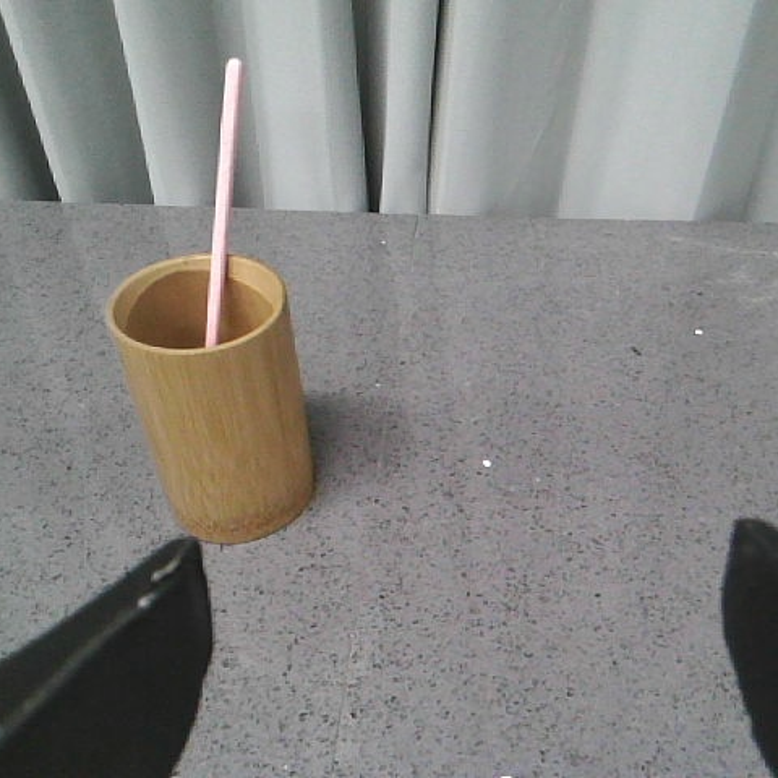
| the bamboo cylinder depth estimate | 0.36 meters |
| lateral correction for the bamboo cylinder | Left |
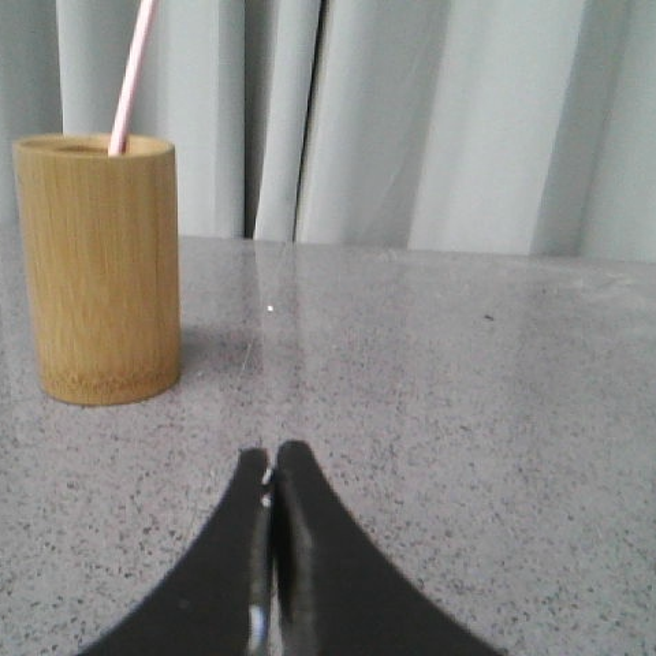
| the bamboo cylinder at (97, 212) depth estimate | 0.31 meters |
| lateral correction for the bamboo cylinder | Left |
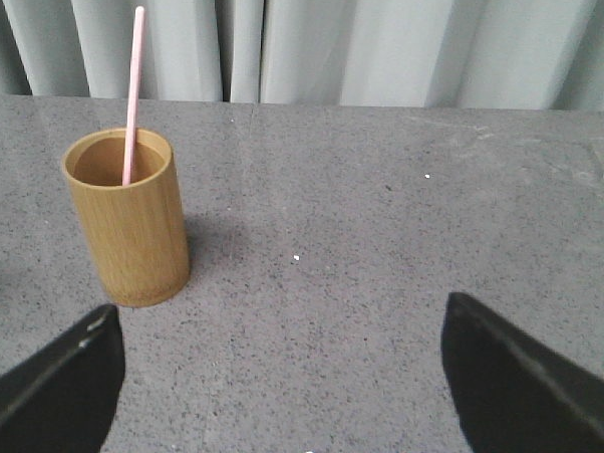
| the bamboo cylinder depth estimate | 0.36 meters |
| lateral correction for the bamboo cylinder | Left |
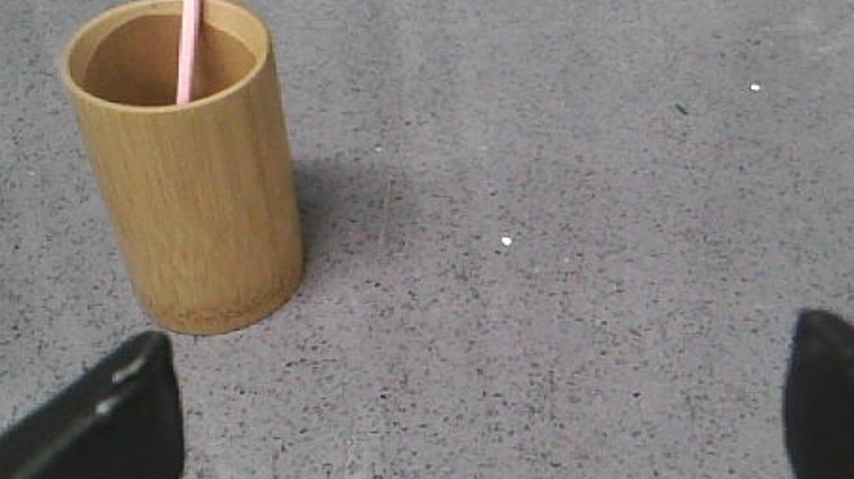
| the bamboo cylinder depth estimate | 0.36 meters |
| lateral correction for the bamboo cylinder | Left |
